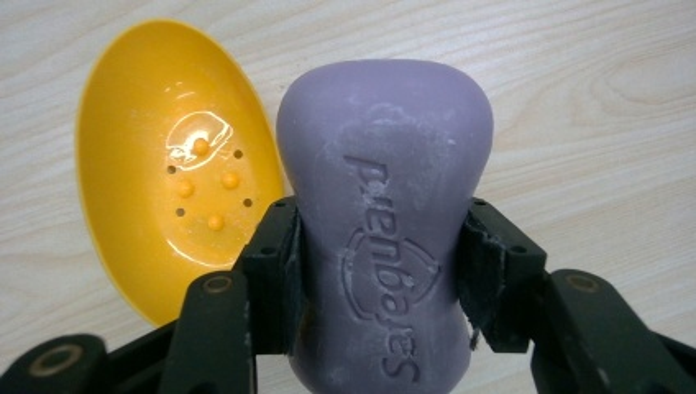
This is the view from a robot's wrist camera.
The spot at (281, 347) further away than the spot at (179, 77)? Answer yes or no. no
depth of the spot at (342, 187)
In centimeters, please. 7 cm
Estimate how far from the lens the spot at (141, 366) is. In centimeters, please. 6 cm
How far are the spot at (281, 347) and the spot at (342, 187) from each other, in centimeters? 3 cm
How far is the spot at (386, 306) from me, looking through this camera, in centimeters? 8 cm
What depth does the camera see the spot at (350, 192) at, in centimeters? 7 cm
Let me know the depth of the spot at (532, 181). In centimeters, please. 21 cm
